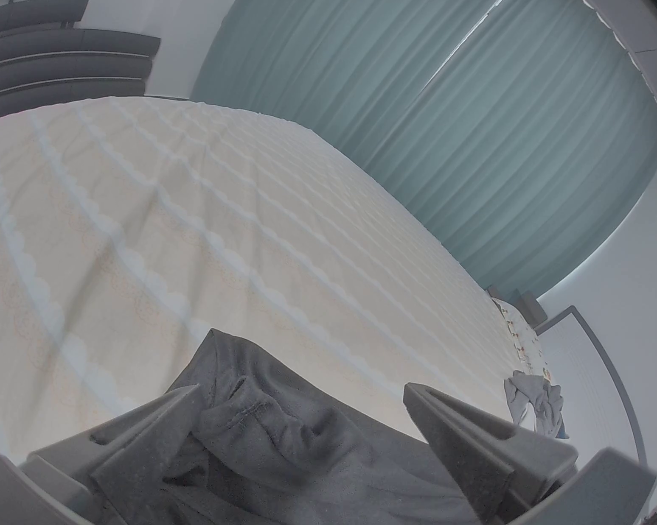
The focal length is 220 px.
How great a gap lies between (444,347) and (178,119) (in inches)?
26.09

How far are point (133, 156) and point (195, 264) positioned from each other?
19.6 centimetres

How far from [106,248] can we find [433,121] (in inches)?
62.34

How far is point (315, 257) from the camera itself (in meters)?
0.297

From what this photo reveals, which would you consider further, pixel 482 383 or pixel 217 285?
pixel 482 383

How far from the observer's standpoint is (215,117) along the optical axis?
0.443 metres

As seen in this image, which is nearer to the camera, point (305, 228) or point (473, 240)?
point (305, 228)

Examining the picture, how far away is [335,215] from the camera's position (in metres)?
0.438

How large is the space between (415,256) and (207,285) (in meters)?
0.568

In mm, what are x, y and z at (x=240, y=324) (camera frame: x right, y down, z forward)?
(-72, 50, 166)

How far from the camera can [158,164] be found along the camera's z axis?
0.712 ft

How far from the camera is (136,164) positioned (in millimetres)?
198

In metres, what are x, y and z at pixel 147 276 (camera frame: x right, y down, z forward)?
(-0.139, 0.009, 0.136)

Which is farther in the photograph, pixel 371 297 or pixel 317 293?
pixel 371 297

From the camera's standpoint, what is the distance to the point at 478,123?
1.089m

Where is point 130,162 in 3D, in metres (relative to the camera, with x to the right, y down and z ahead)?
(-0.237, -0.131, 0.194)

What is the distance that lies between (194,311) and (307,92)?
1.673 meters

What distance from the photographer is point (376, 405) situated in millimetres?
194

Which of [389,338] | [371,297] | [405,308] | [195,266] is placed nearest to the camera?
[195,266]

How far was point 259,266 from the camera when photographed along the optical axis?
221 millimetres

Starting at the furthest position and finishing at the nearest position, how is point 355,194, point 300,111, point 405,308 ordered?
point 300,111, point 355,194, point 405,308

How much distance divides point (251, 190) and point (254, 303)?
0.652 feet

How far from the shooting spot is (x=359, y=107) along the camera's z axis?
126.8 cm
